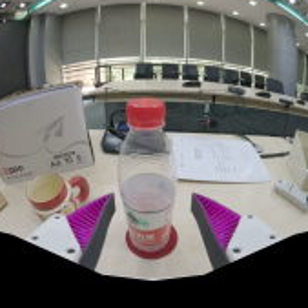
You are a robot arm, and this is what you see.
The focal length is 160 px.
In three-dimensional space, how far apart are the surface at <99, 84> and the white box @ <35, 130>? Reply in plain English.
They're about 390.4 centimeters apart.
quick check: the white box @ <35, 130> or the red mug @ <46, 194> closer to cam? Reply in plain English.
It looks like the red mug is nearer.
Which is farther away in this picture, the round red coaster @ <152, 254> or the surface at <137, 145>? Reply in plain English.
That's the round red coaster @ <152, 254>.
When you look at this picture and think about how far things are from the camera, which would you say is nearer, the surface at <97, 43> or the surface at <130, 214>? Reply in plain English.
The surface at <130, 214>, it seems.
